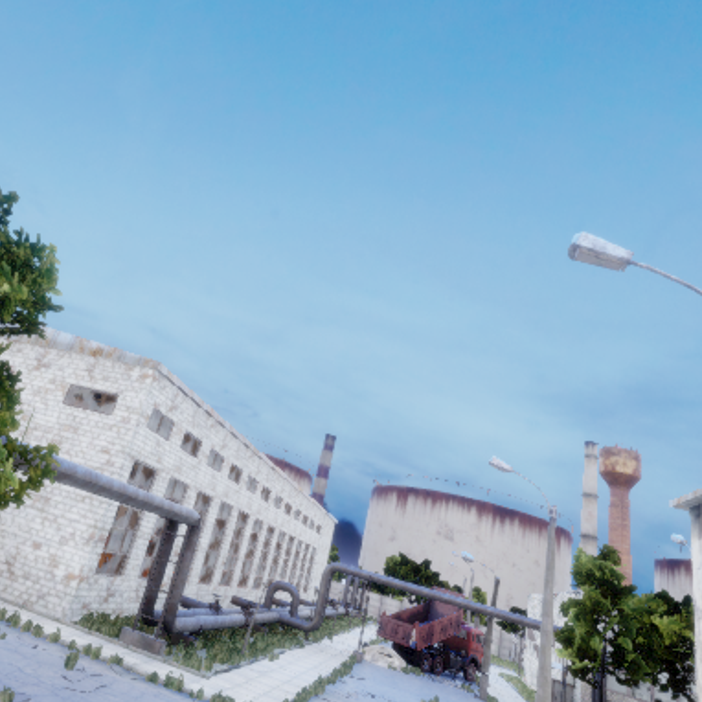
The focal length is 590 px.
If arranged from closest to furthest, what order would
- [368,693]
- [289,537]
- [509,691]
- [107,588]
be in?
[107,588] → [368,693] → [509,691] → [289,537]

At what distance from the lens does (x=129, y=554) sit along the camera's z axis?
29.2 meters

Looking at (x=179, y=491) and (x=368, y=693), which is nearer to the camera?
(x=368, y=693)

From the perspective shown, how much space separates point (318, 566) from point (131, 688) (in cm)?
6376

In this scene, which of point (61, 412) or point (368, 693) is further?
point (368, 693)

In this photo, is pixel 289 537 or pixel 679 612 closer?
pixel 679 612

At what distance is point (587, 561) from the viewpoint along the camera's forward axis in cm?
3834

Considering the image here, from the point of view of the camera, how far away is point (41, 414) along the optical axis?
27947mm

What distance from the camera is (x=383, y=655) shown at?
148 feet

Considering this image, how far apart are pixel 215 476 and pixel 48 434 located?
13155 millimetres

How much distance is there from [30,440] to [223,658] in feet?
43.4

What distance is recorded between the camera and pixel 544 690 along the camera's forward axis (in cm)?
2272

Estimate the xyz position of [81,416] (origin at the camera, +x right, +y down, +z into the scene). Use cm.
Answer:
(-1322, 316, 2769)

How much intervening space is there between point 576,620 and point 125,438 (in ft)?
90.5

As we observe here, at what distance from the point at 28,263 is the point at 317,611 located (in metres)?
37.6

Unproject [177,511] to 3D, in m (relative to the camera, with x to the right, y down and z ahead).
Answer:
(-6.88, 6.12, 23.02)

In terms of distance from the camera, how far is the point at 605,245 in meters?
9.72

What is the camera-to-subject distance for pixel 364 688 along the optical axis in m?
32.7

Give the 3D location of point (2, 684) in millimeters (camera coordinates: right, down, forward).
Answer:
(-8884, 8337, 15024)

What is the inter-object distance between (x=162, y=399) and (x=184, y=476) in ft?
20.9

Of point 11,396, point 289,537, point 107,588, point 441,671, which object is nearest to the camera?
point 11,396

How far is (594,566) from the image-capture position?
3859 centimetres

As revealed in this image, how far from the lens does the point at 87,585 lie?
25.8 m
